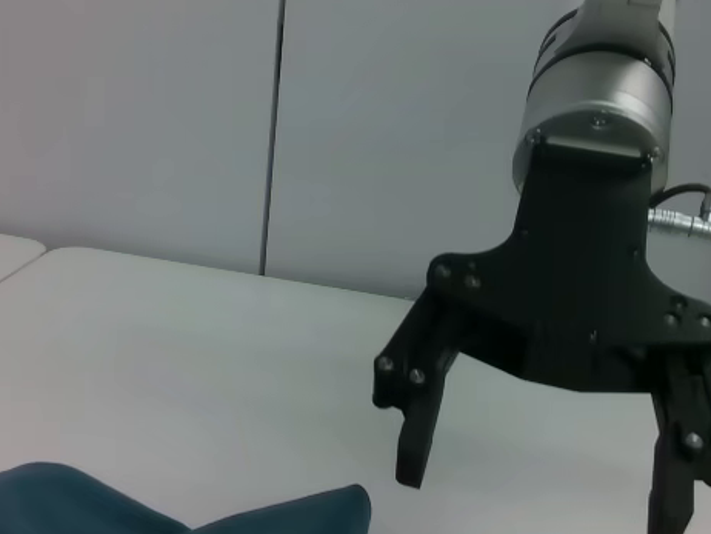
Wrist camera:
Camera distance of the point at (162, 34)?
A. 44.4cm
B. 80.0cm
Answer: B
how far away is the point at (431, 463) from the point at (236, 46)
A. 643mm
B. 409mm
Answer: B
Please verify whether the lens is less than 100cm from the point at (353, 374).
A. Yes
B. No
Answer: A
